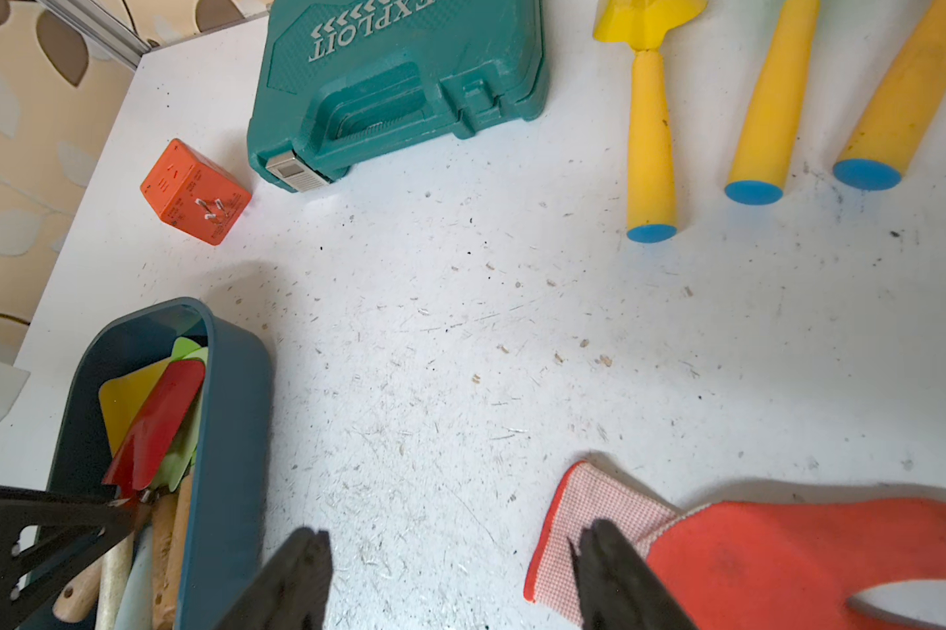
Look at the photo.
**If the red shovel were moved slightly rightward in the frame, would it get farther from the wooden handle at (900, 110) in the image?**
no

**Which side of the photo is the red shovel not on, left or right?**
right

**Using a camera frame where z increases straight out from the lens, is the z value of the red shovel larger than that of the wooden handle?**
yes

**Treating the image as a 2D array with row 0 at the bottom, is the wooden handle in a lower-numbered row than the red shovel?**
no

